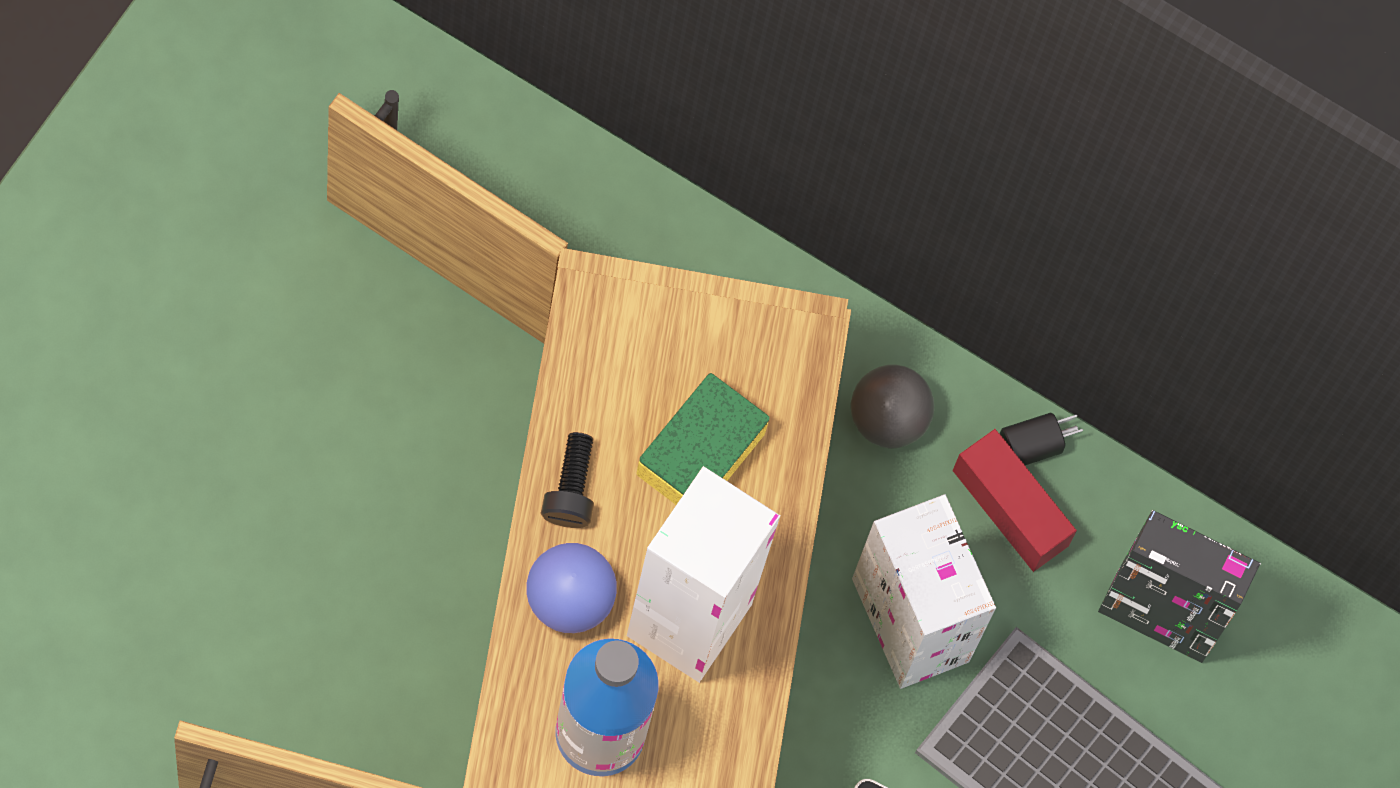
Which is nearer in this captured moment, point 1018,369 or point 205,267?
point 205,267

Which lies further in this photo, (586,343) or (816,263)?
(816,263)

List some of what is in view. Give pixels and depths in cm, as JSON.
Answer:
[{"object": "sponge", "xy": [702, 439], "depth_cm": 363.6}, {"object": "bottle", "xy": [606, 707], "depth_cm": 344.2}]

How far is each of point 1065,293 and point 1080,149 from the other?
30.4 cm

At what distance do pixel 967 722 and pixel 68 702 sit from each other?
70.0cm

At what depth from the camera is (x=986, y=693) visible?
3830mm

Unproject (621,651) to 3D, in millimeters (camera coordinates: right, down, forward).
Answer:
(-55, 180, 3414)

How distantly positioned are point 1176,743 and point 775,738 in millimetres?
400

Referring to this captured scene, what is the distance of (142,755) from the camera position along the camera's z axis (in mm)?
3778

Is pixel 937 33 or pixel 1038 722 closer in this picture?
pixel 1038 722

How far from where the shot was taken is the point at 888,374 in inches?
151.99

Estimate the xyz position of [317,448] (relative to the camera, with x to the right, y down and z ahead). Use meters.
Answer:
(-0.303, 0.043, 3.868)

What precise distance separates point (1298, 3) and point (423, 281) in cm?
145.7

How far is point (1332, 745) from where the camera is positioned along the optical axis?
151.82 inches

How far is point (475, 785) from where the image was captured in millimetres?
3579

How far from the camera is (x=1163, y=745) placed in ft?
12.568

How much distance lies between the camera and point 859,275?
4636mm

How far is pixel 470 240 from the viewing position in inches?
149.75
